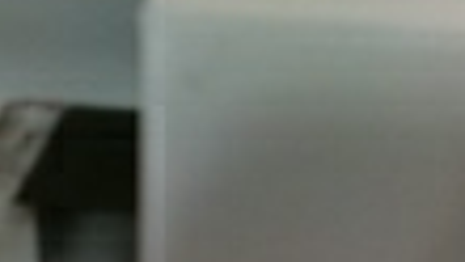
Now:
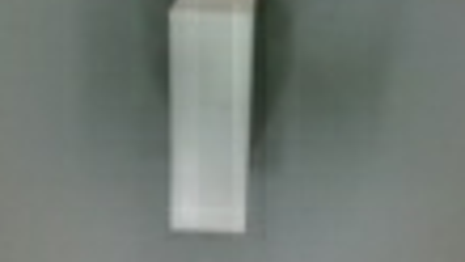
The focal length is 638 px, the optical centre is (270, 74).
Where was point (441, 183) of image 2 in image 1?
out of view
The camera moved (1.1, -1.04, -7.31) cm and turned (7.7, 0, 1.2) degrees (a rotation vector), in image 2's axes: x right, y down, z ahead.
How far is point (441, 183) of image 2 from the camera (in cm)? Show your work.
Same point in image 1: out of view, so can't triangulate
Depth by eye ≈ 20.4 cm
